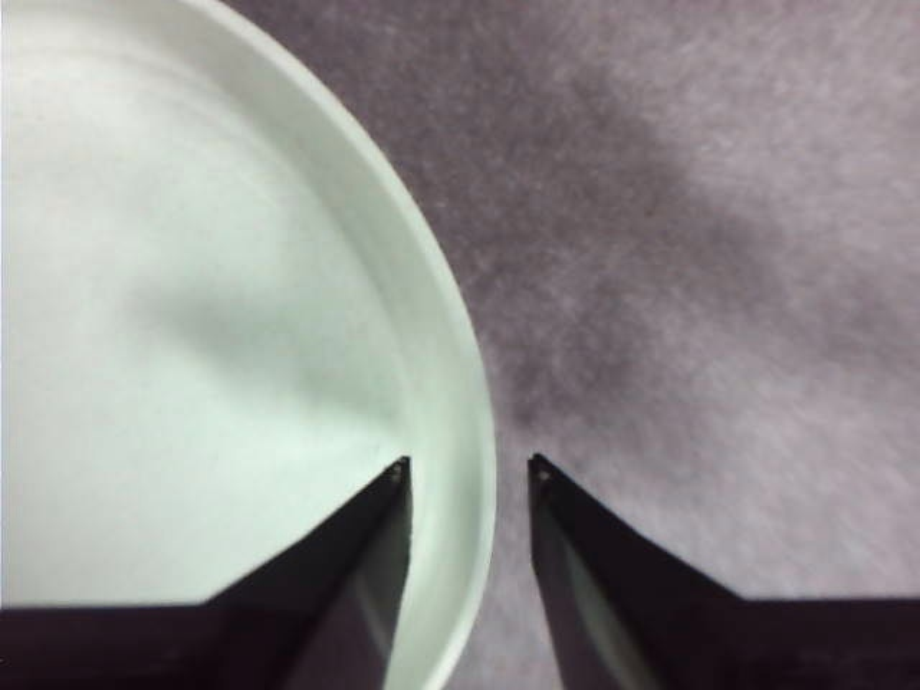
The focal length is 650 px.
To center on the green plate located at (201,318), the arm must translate left.
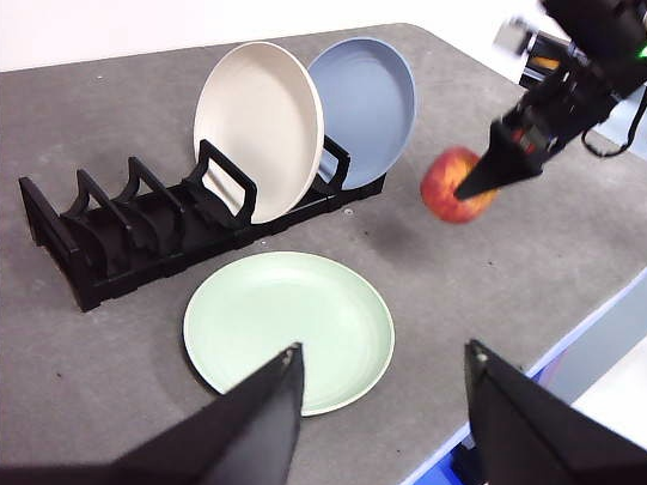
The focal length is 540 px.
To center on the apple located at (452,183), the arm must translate right.
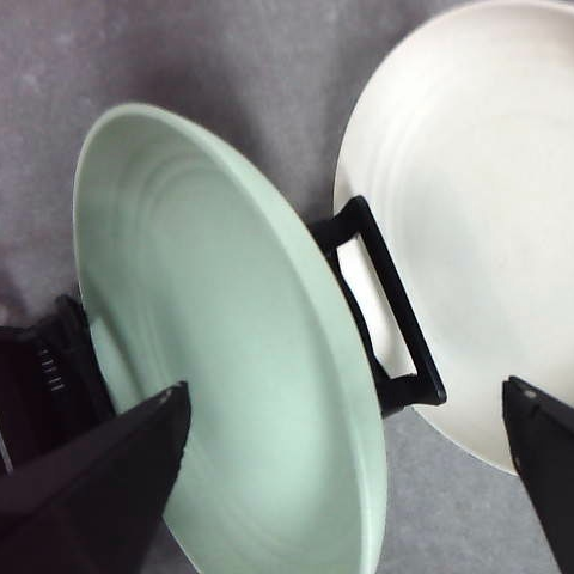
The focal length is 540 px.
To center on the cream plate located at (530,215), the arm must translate right.
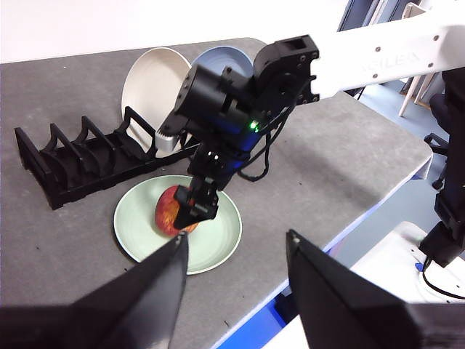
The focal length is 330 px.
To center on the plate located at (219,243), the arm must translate left.
